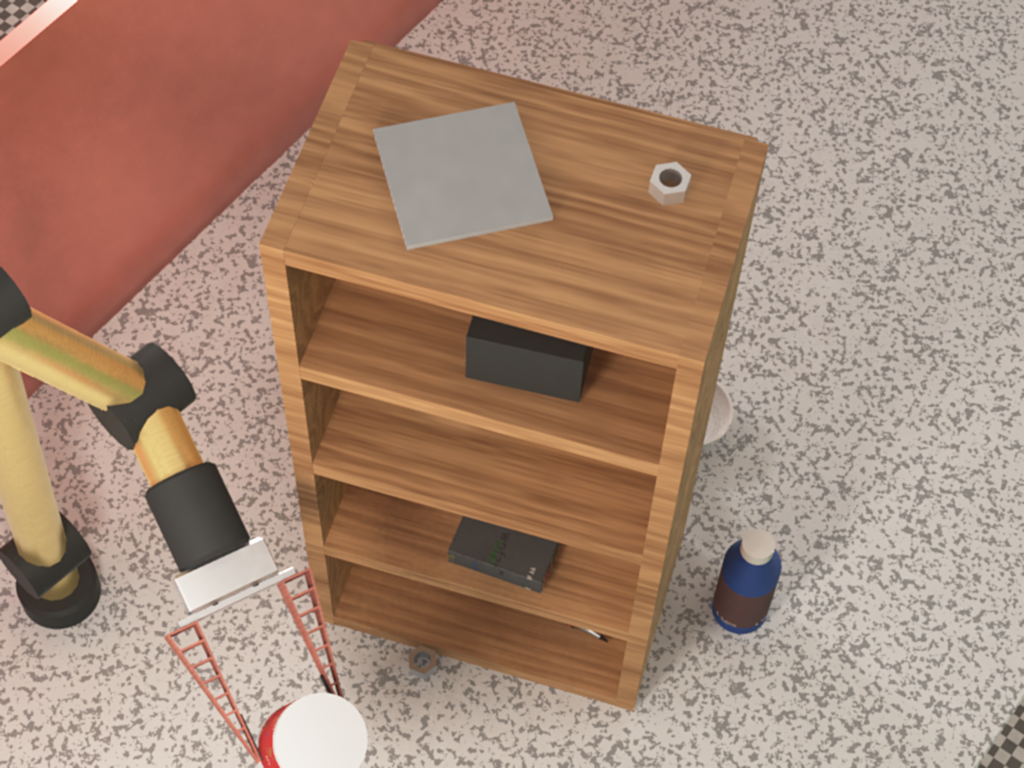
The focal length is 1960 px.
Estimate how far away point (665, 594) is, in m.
1.866
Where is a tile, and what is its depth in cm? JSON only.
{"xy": [461, 175], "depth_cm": 137.2}
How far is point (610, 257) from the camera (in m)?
1.345
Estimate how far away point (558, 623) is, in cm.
186.9
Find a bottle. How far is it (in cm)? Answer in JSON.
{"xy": [747, 583], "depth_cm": 179.8}
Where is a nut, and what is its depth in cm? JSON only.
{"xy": [426, 654], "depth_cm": 186.0}
